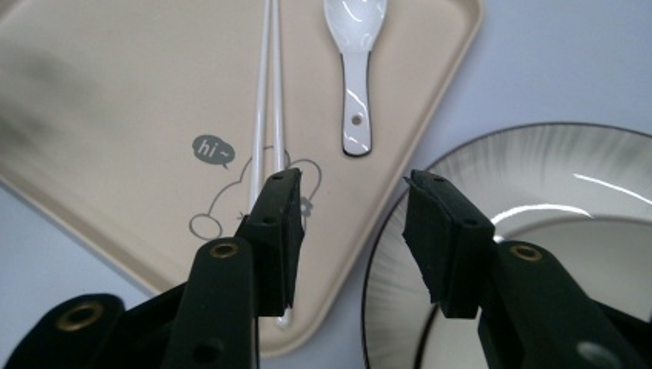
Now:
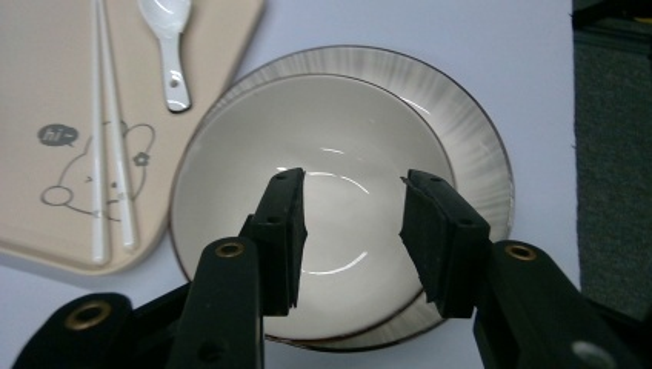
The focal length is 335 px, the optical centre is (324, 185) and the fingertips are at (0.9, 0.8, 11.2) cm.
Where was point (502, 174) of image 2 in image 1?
out of view
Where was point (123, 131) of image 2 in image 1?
[286, 164]
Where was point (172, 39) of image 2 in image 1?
[359, 57]
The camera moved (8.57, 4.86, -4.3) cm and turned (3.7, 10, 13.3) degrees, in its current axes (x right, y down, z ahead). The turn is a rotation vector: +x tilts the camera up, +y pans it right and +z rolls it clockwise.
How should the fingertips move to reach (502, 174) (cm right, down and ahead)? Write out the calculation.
Same point in image 1: out of view, so can't triangulate
Depth by eye ≈ 17.8 cm
Right of the camera = (x - centre x) · depth / focal length = (502 - 324) · 17.8 / 335 = 9.5 cm
Down from the camera = (y - centre y) · depth / focal length = (174 - 185) · 17.8 / 335 = -0.6 cm
Offset = (right, down, depth) - fingertips = (9.5, -0.6, 17.8) - (0.9, 0.8, 11.2) = (8.6, -1.4, 6.6) cm
Would the fingertips close on that exact spot? no
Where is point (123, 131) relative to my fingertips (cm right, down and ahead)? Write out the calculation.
Same point in image 1: (286, 164)
Lens distortion: small
With the camera's turn undone = (286, 164) rotated by (-3.7, -10, -13.3) degrees = (224, 202)
Disparity in x = 224 - 123 = 101 px
Pixels from centre = 224 - 324 = -100 px
Depth = (focal length · move right - pixels from centre · move ahead) / disparity = (335 · 8.57 - (-100) · (-4.3)) / 101 = (2870.95 - 430) / 101 = 2440.95 / 101 = 24.2 cm
Right of the camera = (x - centre x) · depth / focal length = (123 - 324) · 24.2 / 335 = -14.5 cm
Down from the camera = (y - centre y) · depth / focal length = (131 - 185) · 24.2 / 335 = -3.9 cm
Offset = (right, down, depth) - fingertips = (-14.5, -3.9, 24.2) - (0.9, 0.8, 11.2) = (-15.4, -4.7, 13.0) cm
Would the fingertips close on that exact spot? no
